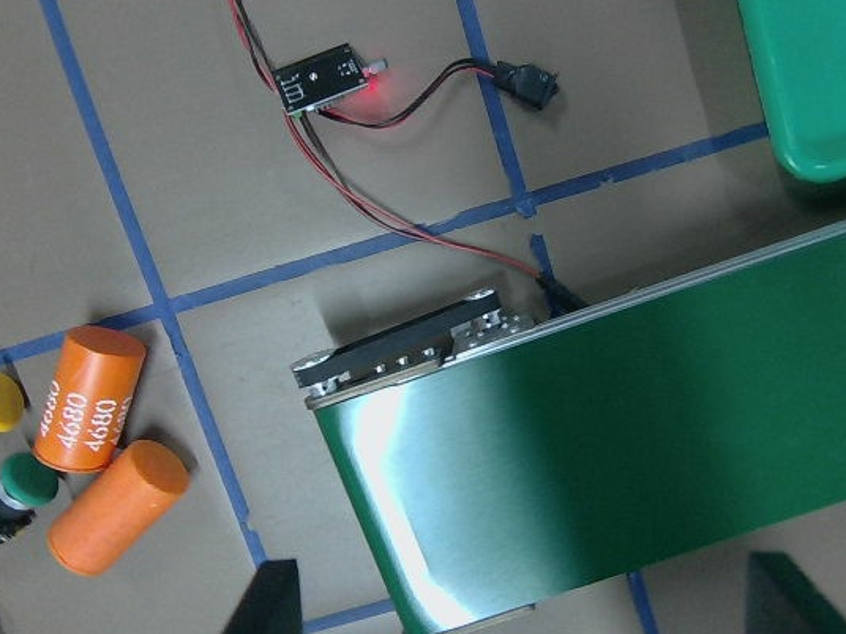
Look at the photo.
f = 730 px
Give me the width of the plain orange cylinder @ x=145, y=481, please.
4.5 cm
